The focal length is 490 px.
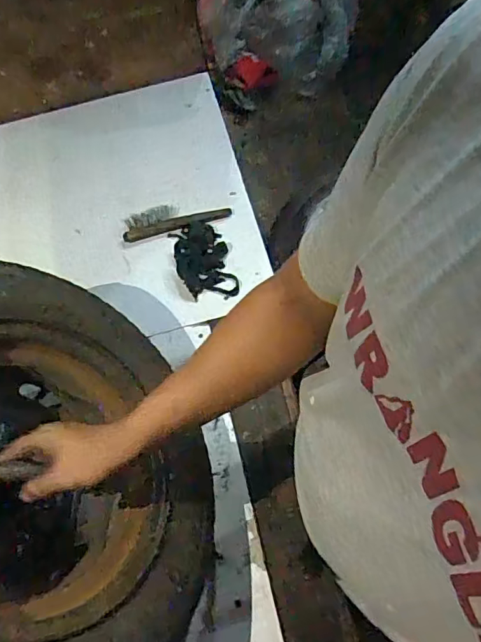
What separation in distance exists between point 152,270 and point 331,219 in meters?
0.58

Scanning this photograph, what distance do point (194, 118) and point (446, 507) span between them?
99.0cm

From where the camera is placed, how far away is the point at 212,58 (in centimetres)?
170.0

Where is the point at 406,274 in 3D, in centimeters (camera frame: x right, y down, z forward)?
(8.6, -2.4, 25.6)

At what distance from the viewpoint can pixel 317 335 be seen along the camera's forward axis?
460mm

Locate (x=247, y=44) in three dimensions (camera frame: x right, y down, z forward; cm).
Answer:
(2.6, -96.5, 171.5)

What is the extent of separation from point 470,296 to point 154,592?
471 millimetres

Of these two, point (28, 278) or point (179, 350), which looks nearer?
point (28, 278)

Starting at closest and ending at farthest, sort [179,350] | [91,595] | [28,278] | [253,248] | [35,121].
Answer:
[91,595] → [28,278] → [179,350] → [253,248] → [35,121]

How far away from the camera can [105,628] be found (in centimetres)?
47.9

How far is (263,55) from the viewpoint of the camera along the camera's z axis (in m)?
1.75

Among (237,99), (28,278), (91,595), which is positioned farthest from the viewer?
(237,99)

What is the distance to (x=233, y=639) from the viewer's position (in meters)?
0.65

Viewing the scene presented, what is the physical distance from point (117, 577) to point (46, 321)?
30.4cm

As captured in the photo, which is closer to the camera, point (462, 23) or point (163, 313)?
point (462, 23)

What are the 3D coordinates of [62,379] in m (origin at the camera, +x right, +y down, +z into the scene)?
(-0.226, 0.075, 0.624)

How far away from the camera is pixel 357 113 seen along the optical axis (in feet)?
5.45

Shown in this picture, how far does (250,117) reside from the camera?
1.82 metres

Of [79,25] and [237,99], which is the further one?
[237,99]

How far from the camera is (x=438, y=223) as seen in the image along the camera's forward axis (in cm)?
24.3

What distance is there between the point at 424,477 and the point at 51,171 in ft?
3.29

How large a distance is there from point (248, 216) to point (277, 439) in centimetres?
42.6

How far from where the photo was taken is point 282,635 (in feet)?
2.12
